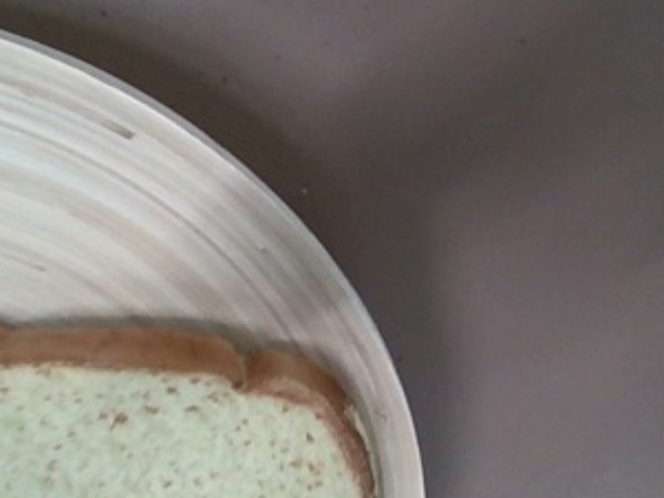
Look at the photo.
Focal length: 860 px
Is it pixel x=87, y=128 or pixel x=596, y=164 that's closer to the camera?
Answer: pixel x=87, y=128
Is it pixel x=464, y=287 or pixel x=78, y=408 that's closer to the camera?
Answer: pixel x=78, y=408
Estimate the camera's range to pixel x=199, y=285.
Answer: 23.1 centimetres
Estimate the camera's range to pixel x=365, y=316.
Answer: 22.5 centimetres
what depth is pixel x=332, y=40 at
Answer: 23.7 centimetres
